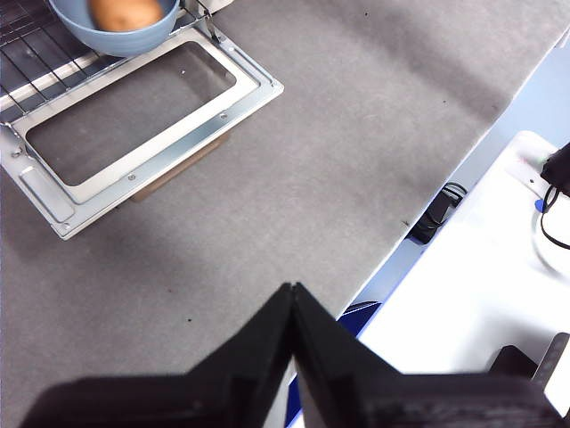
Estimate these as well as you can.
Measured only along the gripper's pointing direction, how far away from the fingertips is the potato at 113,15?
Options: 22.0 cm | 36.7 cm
36.7 cm

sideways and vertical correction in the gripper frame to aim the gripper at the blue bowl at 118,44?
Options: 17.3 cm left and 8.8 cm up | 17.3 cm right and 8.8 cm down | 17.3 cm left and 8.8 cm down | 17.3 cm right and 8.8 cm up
17.3 cm left and 8.8 cm up

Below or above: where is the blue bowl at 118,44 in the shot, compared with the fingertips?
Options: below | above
above

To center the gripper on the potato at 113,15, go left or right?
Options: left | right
left

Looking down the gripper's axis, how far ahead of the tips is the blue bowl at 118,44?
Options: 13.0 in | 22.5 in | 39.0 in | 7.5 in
13.0 in

